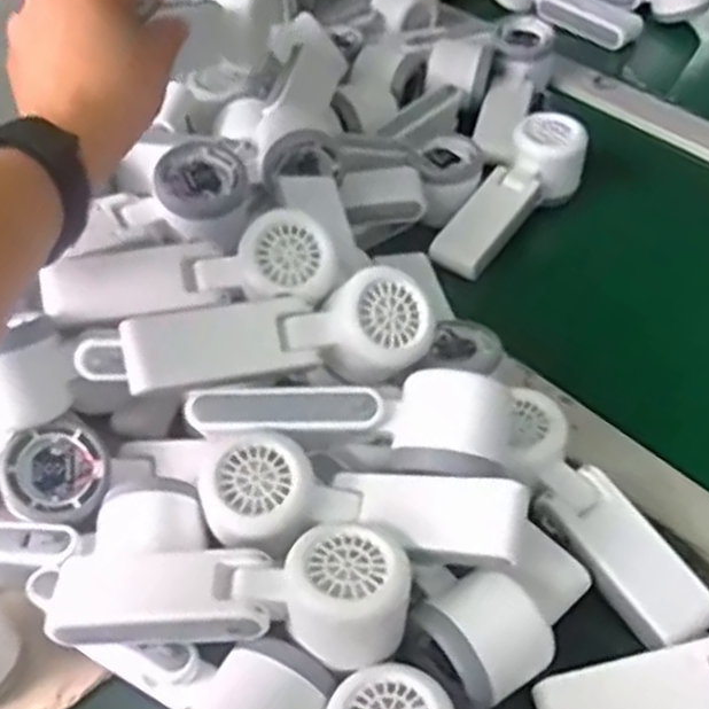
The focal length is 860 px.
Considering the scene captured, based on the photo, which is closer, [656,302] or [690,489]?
[690,489]

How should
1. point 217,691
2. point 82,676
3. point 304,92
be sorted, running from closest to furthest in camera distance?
point 217,691 → point 82,676 → point 304,92

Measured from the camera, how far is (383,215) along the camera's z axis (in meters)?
0.641

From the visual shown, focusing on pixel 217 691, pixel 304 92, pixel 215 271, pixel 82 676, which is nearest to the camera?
pixel 217 691

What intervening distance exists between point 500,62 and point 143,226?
0.424 meters

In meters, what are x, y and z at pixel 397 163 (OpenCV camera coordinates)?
(0.032, -0.143, 0.677)

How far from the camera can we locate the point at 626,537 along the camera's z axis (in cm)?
45.5

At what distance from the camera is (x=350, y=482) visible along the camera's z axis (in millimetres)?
443

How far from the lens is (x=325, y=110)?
2.322 ft

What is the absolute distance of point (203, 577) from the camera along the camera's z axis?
0.391 meters

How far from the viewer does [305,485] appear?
1.406 ft

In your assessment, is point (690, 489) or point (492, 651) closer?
point (492, 651)

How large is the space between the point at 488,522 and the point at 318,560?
3.25 inches

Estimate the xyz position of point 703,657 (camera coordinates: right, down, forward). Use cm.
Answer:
(17.0, 14.9, 41.4)

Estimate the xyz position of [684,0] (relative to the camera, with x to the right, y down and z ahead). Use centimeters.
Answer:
(34.6, -36.8, 96.3)

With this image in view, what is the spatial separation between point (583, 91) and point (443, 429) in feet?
1.718

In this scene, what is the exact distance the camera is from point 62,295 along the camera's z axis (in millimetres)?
486

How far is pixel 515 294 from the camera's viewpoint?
729mm

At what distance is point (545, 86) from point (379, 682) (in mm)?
624

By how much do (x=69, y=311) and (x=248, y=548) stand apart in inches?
7.07

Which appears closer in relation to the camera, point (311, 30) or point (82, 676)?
point (82, 676)

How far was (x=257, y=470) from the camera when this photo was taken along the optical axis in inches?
16.87

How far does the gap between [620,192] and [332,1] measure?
0.420m
